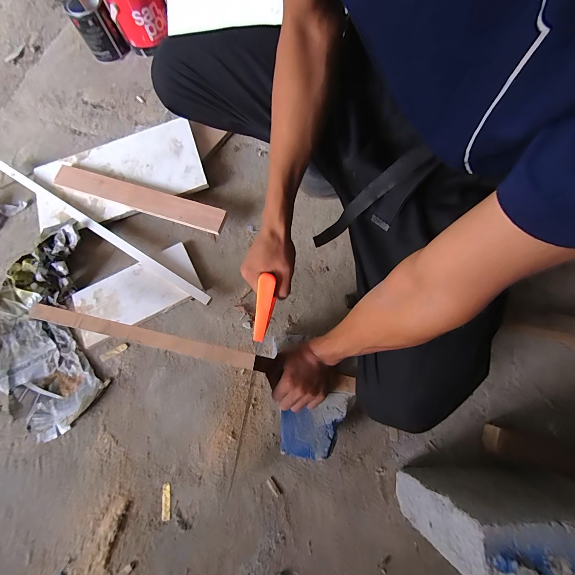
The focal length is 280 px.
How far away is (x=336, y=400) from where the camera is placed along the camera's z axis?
481mm

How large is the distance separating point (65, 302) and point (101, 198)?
265mm

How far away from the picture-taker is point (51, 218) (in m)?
0.685

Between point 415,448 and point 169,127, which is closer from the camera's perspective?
point 415,448

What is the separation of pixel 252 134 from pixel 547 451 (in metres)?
0.744

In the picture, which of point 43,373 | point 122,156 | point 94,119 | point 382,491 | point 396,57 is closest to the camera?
point 396,57

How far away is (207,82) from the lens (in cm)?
46.1

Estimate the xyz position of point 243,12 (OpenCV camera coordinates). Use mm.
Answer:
(-114, -713, 717)

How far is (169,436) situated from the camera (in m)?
0.539

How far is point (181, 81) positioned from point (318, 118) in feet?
0.907

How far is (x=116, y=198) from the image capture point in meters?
0.661

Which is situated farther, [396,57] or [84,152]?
[84,152]

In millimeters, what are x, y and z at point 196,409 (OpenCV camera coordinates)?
(-183, 244, 553)

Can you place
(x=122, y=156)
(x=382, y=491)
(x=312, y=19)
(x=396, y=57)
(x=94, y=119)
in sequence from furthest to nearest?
(x=94, y=119), (x=122, y=156), (x=382, y=491), (x=312, y=19), (x=396, y=57)

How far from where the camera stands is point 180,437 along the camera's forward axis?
0.537 metres

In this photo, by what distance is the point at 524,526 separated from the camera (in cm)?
30.8

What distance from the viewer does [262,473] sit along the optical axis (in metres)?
0.515

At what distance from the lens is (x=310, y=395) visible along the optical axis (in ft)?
1.427

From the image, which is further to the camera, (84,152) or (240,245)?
(84,152)

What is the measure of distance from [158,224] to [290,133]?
476mm

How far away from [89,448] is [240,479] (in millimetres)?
303

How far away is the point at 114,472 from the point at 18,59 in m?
1.368

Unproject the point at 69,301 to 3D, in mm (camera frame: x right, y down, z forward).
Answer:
(-498, 33, 629)
